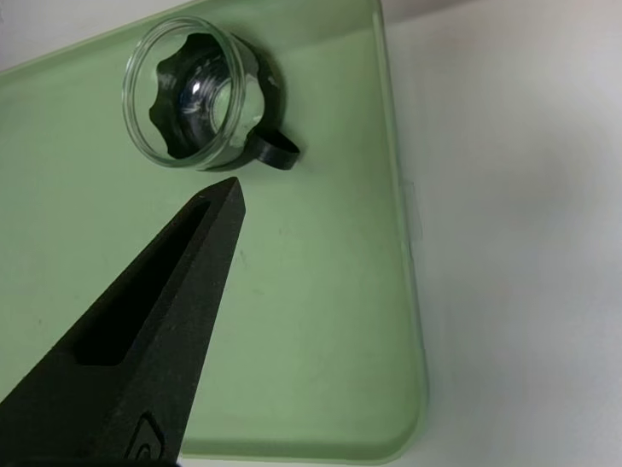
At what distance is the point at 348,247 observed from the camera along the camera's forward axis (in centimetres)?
30.1

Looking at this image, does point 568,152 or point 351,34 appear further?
point 351,34

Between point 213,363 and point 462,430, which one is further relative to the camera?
point 213,363

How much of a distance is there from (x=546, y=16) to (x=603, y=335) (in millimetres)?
153

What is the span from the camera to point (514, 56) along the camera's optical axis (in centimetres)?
25.6

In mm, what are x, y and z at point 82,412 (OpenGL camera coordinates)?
(-28, -23, -76)

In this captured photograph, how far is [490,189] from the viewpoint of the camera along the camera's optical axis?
0.263 metres

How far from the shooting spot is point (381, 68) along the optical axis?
289 millimetres

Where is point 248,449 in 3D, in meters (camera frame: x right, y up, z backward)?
(-0.035, -0.125, -0.334)

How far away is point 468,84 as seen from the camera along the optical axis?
10.57 inches

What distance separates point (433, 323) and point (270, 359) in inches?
3.98

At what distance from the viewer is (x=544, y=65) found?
9.80 inches

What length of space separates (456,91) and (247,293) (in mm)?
166

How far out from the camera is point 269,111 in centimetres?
30.3

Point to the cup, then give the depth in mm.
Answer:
(195, 96), 338 mm

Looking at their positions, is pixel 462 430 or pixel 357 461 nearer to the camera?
pixel 462 430

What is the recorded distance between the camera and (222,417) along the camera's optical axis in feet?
1.131

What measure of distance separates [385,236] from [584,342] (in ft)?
0.367
